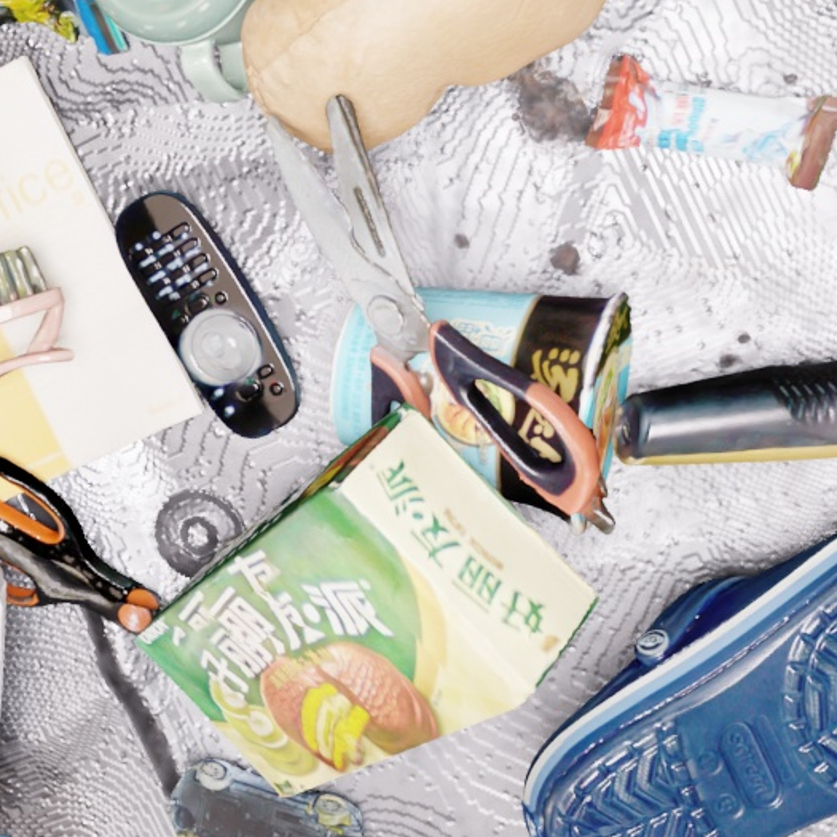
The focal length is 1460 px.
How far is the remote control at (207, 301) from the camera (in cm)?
74.2
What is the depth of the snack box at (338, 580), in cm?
66.7
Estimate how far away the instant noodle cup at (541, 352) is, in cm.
67.3
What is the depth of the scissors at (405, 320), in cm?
60.8
